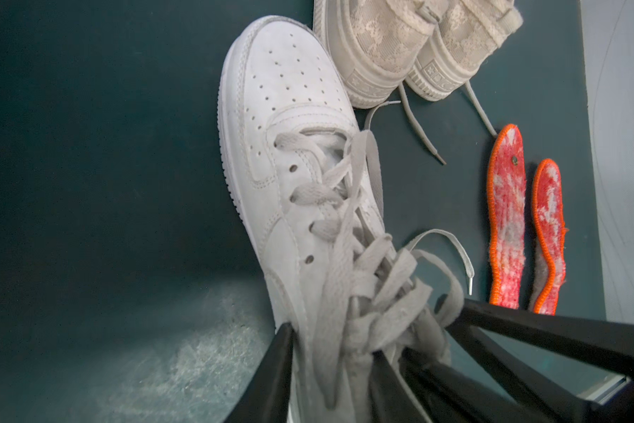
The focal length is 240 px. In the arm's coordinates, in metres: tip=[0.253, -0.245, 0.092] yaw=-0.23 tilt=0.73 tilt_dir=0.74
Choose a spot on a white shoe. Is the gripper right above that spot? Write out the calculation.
White shoe: pixel (373, 33)
Where the gripper would land: (325, 340)
Gap right in the picture ≈ 0.048 m
Gap up in the picture ≈ 0.162 m
Picture right, in the arm's axes = (cos(yaw), sin(yaw)) = (cos(-0.23), sin(-0.23)) = (0.974, -0.228)
Picture up, in the arm's axes = (-sin(yaw), cos(yaw)) = (0.228, 0.974)
Move = gap right × picture right + gap up × picture up = 0.048 × (0.974, -0.228) + 0.162 × (0.228, 0.974) = (0.084, 0.147) m
Goal = tip + move = (0.253, -0.245) + (0.084, 0.147) = (0.337, -0.098) m
Distance to move = √(0.084² + 0.147²) = 0.169 m
Lined up (within 0.02 m)? 0.169 ≥ 0.02, so no
